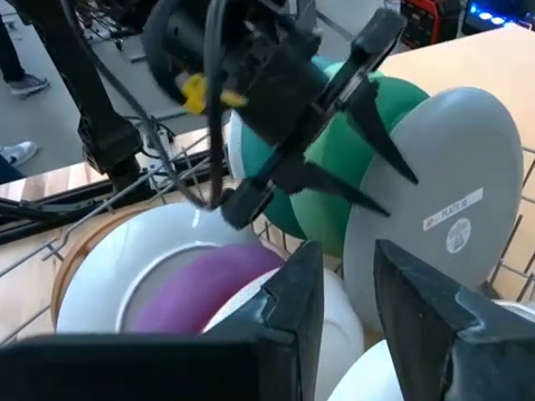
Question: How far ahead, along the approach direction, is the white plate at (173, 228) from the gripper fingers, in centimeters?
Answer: 20 centimeters.

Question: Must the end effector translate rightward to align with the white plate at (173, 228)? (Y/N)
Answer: N.

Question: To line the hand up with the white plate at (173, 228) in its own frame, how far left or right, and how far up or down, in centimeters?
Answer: 13 centimeters left, 8 centimeters down.

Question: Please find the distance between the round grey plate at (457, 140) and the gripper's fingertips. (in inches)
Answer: 10 inches.

